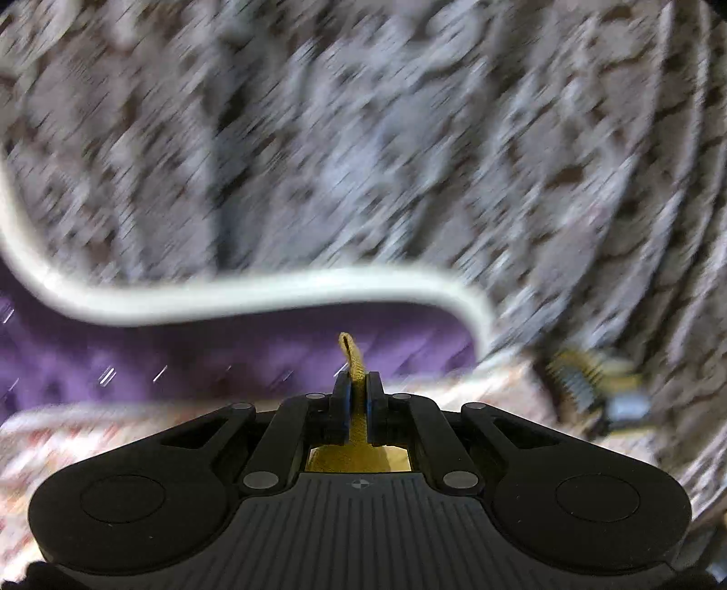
**Give the depth of the point at (101,171) relative to the camera. Measure in centimeters. Answer in JSON.**
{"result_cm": 32.7}

**What's the distance to the point at (632,297) from the camera position, in centimeters? Answer in JSON.**
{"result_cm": 54.6}

**Estimate how far from the lens the point at (600,154) is. Measure in centimeters. Answer in JSON.**
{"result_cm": 41.1}

**How far does the point at (392,56) lie from the point of view of this shot, in centimeters? Answer in JSON.**
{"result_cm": 29.6}

**How far is the point at (101,171) away from the point at (522,61), in centimeters? Answer in JSON.**
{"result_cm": 57.9}

**am i right that the point at (209,44) is further from camera than the point at (522,61)
Answer in JSON.**
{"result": false}

